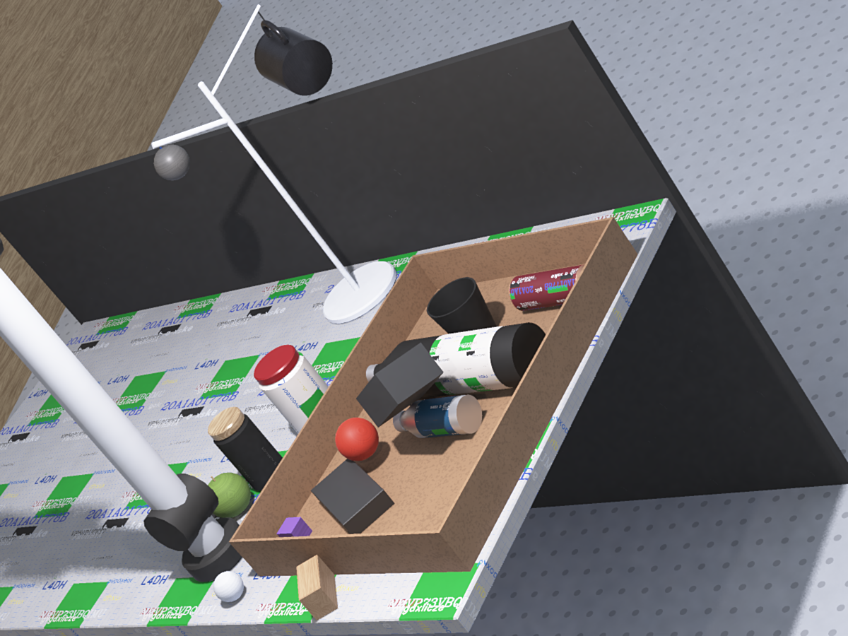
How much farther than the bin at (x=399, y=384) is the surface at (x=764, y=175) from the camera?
1.44m

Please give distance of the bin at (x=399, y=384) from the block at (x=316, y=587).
0.30m

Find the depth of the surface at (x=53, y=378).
2.33m

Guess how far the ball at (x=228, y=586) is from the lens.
2.42m

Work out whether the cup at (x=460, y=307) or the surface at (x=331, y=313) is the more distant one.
the surface at (x=331, y=313)

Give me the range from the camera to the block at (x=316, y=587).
2.27m

